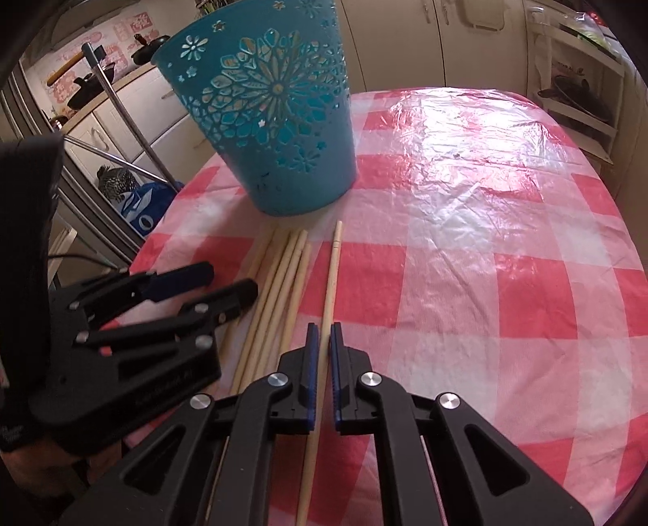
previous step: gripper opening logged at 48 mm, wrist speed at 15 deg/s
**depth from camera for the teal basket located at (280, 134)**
0.134 meters.

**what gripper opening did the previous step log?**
It logged 48 mm.

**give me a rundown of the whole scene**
A table with a red and white checked plastic cover has a teal flower-patterned bucket and several thin wooden sticks on it. Black gripper jaws reach in from the bottom around one stick, and another black gripper is at the left. Behind are pale kitchen cabinets, dark pans and a white shelf rack.

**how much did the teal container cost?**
Can't tell its price from the photo.

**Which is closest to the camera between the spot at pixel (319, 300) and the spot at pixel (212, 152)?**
The spot at pixel (319, 300).

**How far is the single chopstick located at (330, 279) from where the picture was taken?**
0.151 meters.

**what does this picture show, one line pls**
Black grippers working over thin wooden sticks next to a teal flower-patterned bucket on a checked tablecloth in a kitchen.

